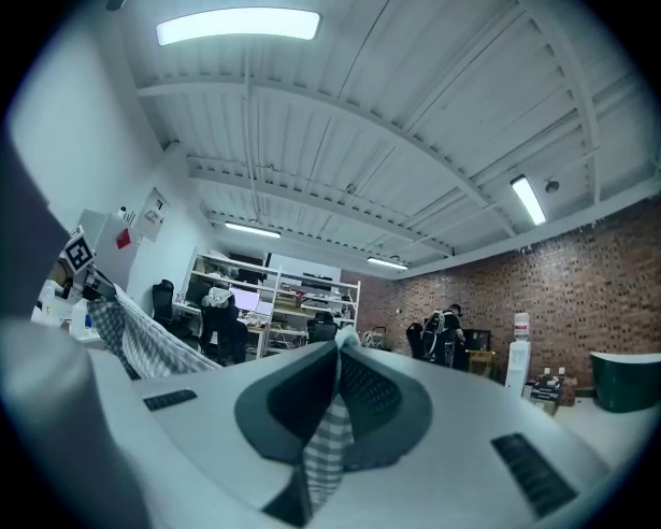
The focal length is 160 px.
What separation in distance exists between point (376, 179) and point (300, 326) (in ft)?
10.852

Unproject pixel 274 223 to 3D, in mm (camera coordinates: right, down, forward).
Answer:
(-1284, -949, 3569)

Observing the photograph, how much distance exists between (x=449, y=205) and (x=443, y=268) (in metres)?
1.938

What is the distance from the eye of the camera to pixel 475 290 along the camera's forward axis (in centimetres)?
255.9

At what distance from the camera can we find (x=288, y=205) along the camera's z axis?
2849 millimetres

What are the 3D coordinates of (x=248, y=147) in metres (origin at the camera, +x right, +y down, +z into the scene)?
(-0.935, -1.321, 1.509)

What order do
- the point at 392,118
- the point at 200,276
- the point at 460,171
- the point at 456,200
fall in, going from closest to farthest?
the point at 392,118 < the point at 460,171 < the point at 456,200 < the point at 200,276

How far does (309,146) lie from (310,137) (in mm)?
131

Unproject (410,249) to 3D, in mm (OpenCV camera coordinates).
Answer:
(1953, -361, 3720)

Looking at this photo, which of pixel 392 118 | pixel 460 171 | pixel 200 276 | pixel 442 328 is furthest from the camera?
pixel 200 276

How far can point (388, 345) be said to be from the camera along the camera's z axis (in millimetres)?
4572

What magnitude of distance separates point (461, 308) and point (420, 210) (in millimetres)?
2276

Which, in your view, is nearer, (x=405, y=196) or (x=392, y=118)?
(x=392, y=118)

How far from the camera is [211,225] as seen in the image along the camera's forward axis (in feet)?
11.449

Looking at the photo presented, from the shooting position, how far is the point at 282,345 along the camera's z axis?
10.612 ft

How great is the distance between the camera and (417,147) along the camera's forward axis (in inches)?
48.04

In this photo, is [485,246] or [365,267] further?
[365,267]

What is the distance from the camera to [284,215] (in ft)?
10.529

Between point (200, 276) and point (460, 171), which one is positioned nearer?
point (460, 171)

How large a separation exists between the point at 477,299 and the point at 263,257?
19.380 ft

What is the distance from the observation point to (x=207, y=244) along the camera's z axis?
3524 millimetres

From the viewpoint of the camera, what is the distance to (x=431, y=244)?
10.054 feet

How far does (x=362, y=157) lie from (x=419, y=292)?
371.9 cm
